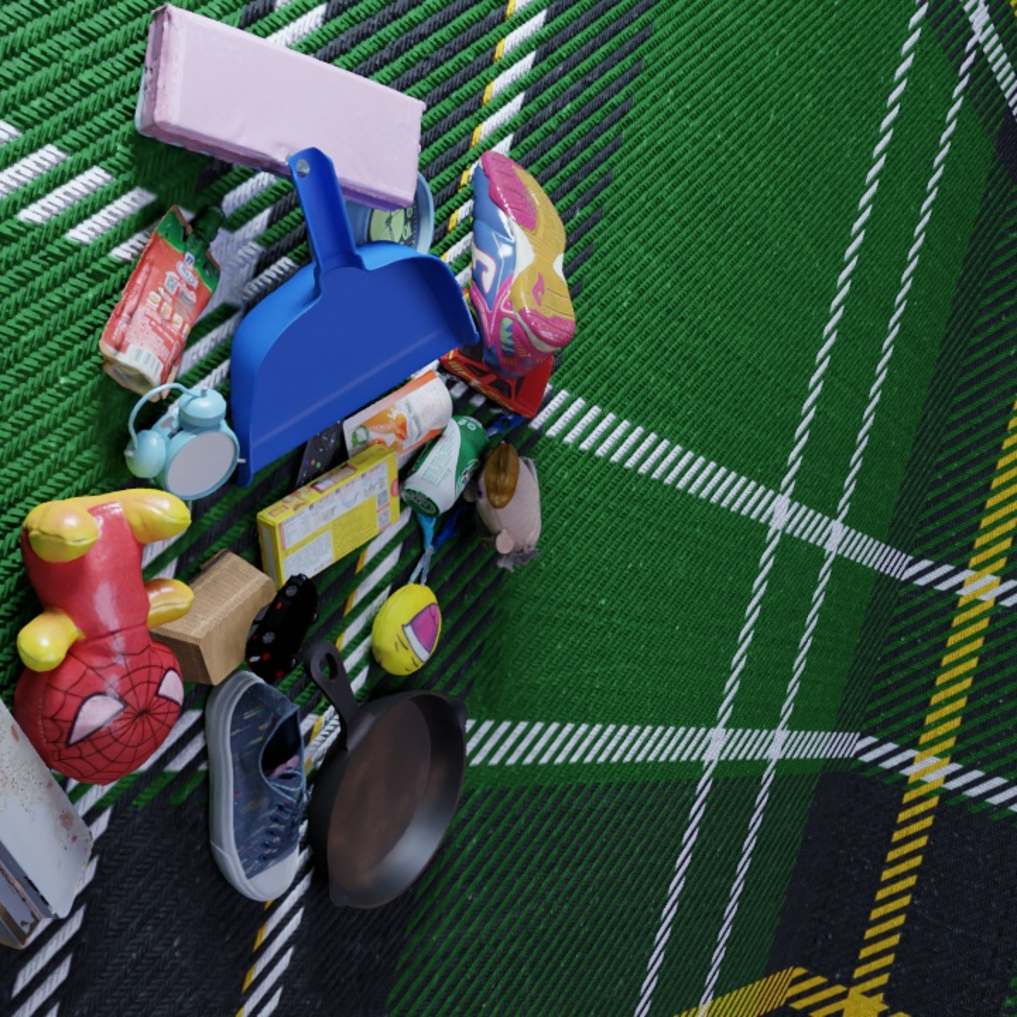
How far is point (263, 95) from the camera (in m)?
0.94
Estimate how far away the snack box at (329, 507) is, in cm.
114.2
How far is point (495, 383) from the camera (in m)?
1.26
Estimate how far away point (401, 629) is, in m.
1.26
